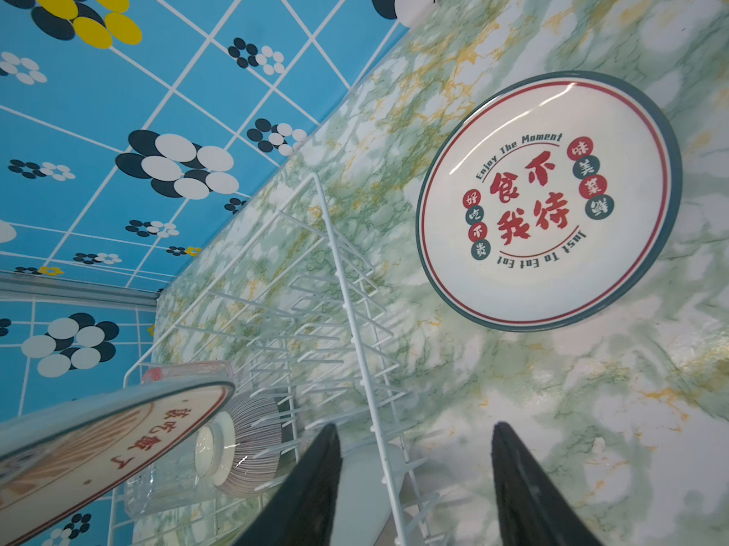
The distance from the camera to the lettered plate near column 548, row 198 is 22.1 centimeters.
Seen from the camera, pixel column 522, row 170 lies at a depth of 24.1 centimeters.
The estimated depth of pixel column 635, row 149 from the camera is 17.4 centimeters.
